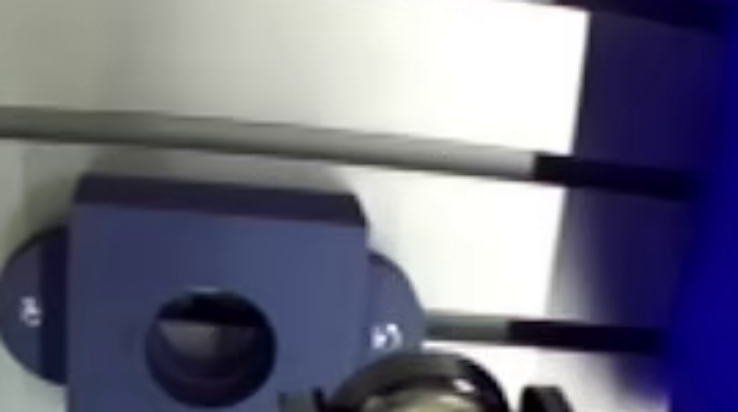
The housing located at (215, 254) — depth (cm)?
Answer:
26.1 cm.
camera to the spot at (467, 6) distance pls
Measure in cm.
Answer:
27.3 cm.
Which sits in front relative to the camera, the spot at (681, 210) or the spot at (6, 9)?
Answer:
The spot at (6, 9).
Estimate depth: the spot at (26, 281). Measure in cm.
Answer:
27.0 cm.
